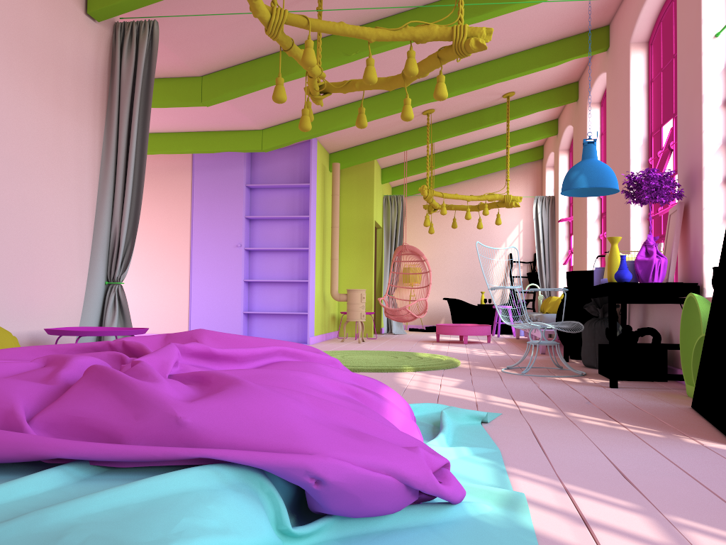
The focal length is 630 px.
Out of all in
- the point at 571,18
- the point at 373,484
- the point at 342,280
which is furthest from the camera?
the point at 342,280

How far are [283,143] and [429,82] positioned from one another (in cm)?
208

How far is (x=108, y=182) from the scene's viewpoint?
4.65 m

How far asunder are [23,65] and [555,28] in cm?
596

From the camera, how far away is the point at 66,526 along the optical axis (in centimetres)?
119

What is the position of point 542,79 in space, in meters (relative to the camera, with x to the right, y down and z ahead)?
(2.67, -2.97, 9.34)

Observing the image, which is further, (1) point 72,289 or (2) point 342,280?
(2) point 342,280

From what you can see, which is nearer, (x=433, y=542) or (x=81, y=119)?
(x=433, y=542)

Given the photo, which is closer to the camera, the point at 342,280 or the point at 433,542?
the point at 433,542

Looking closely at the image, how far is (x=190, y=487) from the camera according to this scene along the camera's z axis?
1.41m

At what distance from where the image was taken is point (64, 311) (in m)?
4.26

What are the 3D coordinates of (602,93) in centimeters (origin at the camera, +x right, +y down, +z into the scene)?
(342, -266, 899)

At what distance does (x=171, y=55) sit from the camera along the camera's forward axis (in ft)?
19.4

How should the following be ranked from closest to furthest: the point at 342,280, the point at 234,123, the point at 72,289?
the point at 72,289 < the point at 234,123 < the point at 342,280

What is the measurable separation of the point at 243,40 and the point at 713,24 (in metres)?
4.01

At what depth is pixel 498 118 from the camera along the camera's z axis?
10.0 meters

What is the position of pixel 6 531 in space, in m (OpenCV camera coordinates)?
(-0.67, 0.47, 1.17)

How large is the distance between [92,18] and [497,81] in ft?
16.9

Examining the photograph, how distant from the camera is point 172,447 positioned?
1482mm

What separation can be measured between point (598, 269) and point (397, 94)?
12.0 feet

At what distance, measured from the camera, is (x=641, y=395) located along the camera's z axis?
4456mm

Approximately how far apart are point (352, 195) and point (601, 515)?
31.8 ft

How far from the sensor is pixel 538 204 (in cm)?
1215
